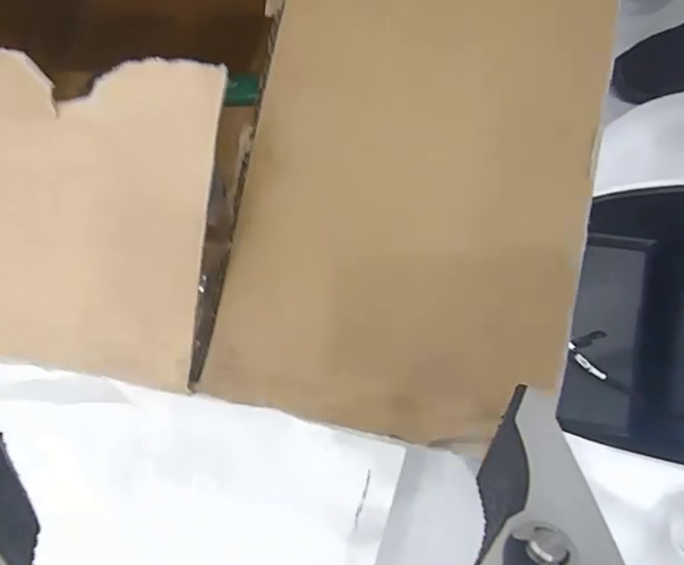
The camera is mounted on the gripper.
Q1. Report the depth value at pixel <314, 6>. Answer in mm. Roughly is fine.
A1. About 223 millimetres

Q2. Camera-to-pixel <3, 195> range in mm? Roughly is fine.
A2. About 210 millimetres

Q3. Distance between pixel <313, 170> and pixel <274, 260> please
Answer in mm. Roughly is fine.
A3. About 36 millimetres

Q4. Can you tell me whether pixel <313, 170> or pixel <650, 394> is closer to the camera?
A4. Pixel <313, 170>

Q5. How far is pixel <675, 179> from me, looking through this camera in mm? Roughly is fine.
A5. About 671 millimetres

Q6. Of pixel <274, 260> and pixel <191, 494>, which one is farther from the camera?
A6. Pixel <191, 494>

